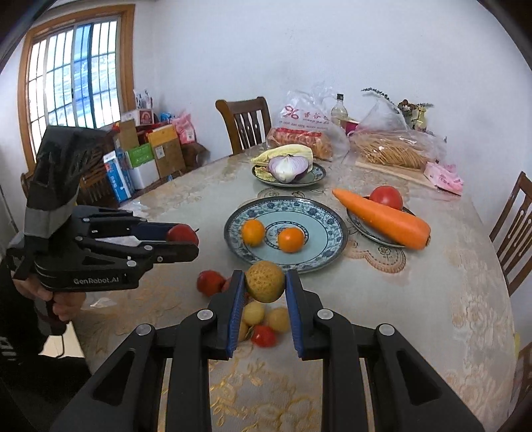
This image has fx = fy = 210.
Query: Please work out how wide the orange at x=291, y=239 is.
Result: 0.034 meters
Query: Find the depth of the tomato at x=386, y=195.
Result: 0.301 meters
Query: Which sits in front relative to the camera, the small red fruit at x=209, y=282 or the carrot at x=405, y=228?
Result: the small red fruit
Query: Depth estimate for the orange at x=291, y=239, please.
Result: 0.253 meters
